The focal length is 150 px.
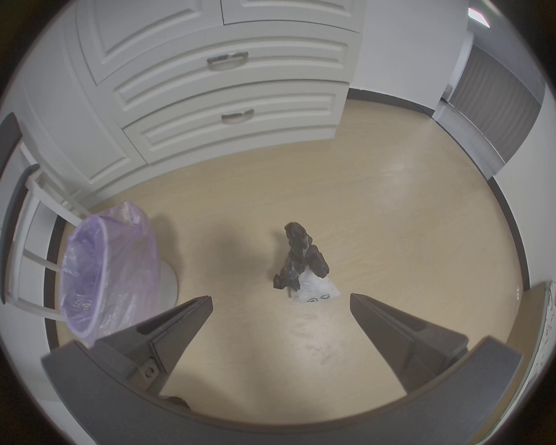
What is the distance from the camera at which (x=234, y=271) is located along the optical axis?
0.370 meters

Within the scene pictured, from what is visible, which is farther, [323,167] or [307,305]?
[323,167]

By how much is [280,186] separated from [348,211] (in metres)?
0.234

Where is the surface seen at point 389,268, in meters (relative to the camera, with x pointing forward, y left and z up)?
(0.361, -0.320, -0.130)

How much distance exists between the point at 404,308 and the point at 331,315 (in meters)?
0.222

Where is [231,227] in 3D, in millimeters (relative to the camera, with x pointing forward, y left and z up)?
(426, 134, -13)

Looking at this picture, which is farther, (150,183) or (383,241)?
(150,183)

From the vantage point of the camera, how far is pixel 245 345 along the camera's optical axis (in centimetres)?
28.7

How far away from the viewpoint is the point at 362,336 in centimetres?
28.5

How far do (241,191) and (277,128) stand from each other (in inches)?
10.97

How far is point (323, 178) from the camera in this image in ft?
1.661

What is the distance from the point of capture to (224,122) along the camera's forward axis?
440 mm

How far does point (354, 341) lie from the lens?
28.3 cm

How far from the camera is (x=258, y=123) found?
0.475 m

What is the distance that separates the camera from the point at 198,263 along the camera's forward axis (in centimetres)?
37.9

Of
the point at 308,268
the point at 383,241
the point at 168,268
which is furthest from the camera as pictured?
the point at 383,241

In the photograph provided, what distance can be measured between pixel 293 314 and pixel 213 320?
197 mm

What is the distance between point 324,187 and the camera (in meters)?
0.487

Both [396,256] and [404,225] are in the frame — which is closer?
[396,256]

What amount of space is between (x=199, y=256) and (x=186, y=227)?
0.115 m

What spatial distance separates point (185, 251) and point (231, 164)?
1.160ft

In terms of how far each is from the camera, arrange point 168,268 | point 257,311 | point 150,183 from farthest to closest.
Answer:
point 150,183
point 168,268
point 257,311

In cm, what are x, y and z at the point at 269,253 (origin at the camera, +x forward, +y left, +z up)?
(39.0, 2.1, -8.1)
